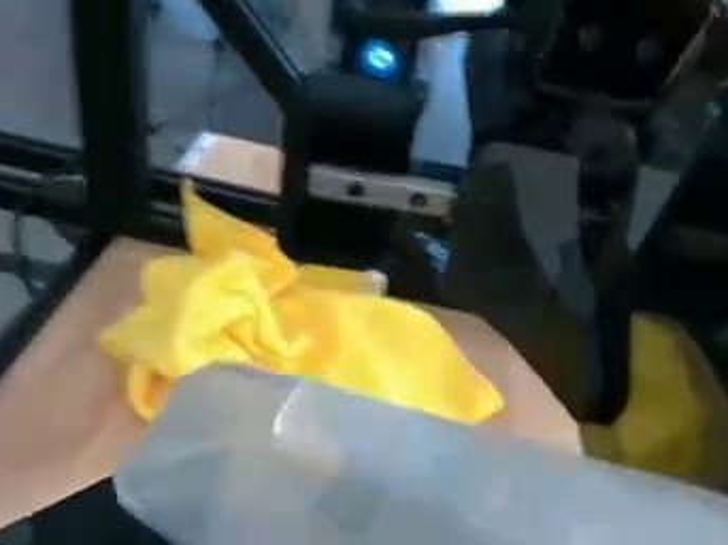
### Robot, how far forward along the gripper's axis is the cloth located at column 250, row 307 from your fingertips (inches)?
10.7

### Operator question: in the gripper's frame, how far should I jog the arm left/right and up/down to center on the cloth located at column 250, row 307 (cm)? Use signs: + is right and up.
(-11.4, -5.8)

